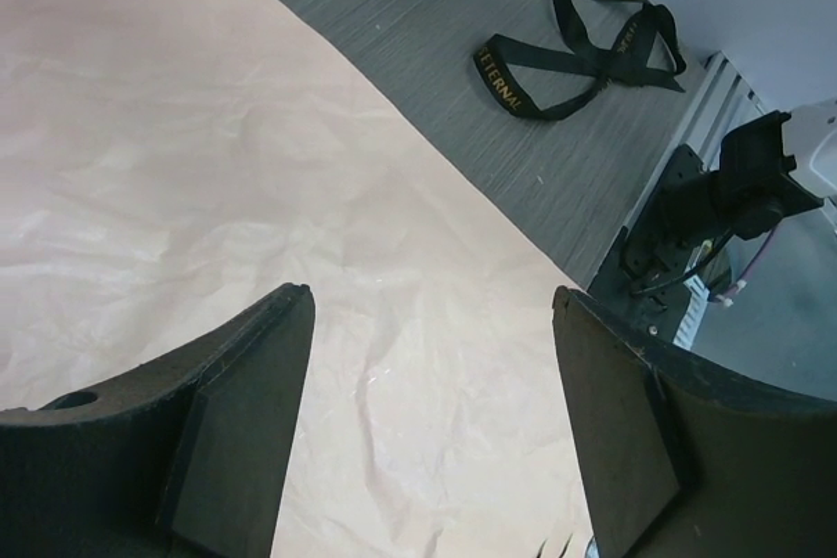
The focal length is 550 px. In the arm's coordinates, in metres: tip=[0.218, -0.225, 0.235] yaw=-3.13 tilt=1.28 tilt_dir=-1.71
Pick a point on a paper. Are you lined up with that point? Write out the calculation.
Paper: at (198, 155)
Going straight down, the gripper lands at: (266, 372)
Gap right in the image ~ -0.058 m
Gap up in the image ~ 0.133 m
Image right, in the arm's axes = (cos(yaw), sin(yaw)) = (cos(-3.13), sin(-3.13)) = (-1.000, -0.012)
Image up, in the arm's axes = (-sin(yaw), cos(yaw)) = (0.012, -1.000)
Move = gap right * image right + gap up * image up = -0.058 * (-1.000, -0.012) + 0.133 * (0.012, -1.000) = (0.060, -0.132) m
New position = tip + move = (0.218, -0.225) + (0.060, -0.132) = (0.278, -0.357) m
Length of the move = sqrt(0.060**2 + (-0.132)**2) = 0.145 m
Lined up (within 0.02 m)? 0.145 >= 0.02, so no
